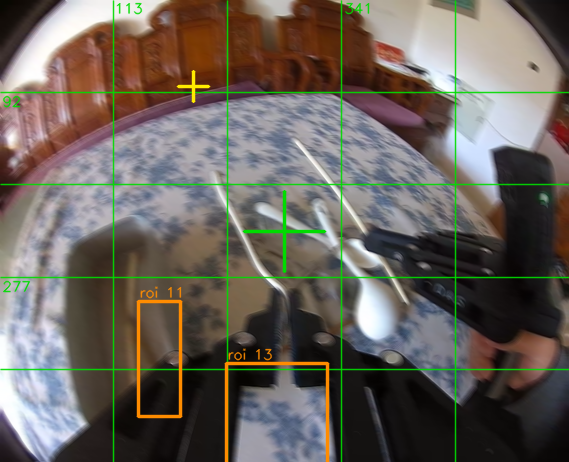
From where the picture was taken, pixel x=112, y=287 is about 19.8 cm away.
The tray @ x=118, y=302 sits 19.0 cm from the camera.
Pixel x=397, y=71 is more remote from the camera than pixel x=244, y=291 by 74.7 cm.
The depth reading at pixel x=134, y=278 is 21.0 cm.
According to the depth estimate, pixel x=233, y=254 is 24.1 cm from the camera.
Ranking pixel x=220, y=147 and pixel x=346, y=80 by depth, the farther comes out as pixel x=346, y=80.
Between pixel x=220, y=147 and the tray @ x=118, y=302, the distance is 31.2 cm.
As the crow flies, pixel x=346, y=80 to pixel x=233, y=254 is 149.5 cm.
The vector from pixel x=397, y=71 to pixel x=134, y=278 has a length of 165.8 cm.
